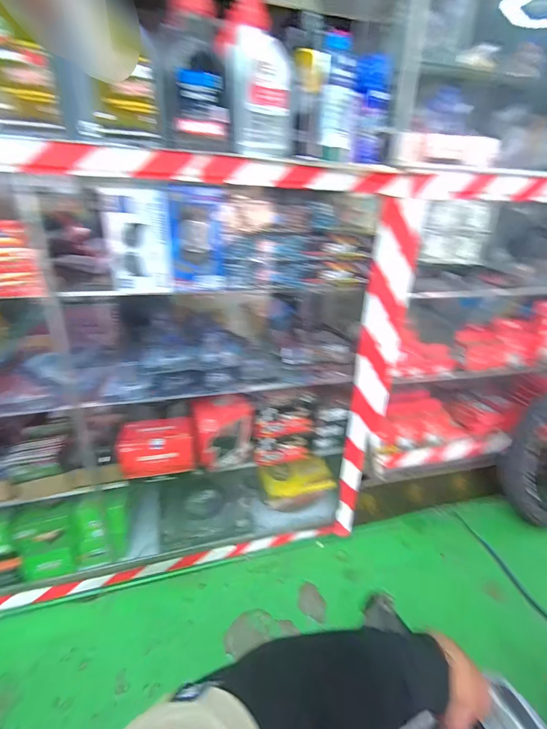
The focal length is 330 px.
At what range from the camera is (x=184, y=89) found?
1.779 feet

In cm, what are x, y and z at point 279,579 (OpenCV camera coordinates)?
(1.8, 65.0, 101.2)

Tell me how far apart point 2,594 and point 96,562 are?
223 millimetres

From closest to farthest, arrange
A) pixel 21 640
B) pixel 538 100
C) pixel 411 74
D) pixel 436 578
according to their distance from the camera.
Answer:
pixel 411 74 < pixel 538 100 < pixel 21 640 < pixel 436 578

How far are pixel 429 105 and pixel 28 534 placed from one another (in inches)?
50.71

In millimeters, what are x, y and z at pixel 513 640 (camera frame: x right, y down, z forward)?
(622, 716, 868)

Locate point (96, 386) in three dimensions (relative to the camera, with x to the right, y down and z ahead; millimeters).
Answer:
(-413, 51, 784)

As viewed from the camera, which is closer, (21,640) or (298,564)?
(21,640)

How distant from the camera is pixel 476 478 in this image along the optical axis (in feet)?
3.624

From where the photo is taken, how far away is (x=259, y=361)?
0.838m

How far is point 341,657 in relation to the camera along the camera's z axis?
347 mm

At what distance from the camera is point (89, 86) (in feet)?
1.764

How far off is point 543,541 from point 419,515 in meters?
0.334

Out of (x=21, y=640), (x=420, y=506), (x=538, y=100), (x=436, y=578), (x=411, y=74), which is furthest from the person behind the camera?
(x=420, y=506)

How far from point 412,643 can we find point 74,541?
2.717 feet

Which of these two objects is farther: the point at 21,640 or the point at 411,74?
the point at 21,640

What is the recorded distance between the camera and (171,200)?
60.5cm

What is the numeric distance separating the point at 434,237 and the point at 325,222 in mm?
255

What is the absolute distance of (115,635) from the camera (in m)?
0.834

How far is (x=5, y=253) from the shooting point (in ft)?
1.960

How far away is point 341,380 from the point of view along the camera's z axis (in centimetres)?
84.0

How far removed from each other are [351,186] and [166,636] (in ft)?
3.722

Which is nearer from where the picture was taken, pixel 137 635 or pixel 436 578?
pixel 137 635
